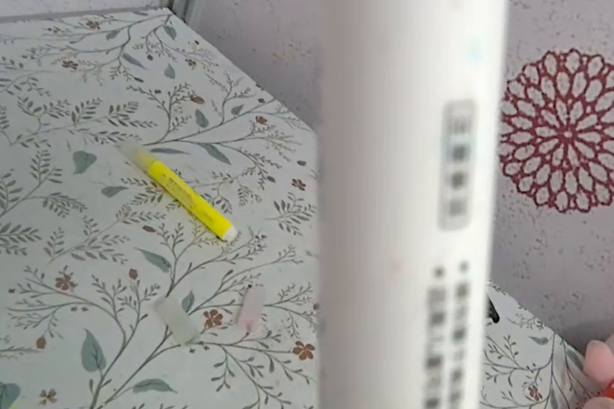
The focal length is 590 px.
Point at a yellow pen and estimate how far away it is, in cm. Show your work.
Pixel: (141, 157)
Edge pixels: (131, 147), (235, 239)
Size in the image = √((235 - 131)² + (239 - 147)²) = 139 px
Physical size ≈ 13.3 cm
Distance from the camera = focal length × physical size / size in the image = 590 × 13.3 / 139 = 56.5 cm
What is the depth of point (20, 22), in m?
0.62
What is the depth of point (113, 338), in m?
0.41
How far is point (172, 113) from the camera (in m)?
0.62
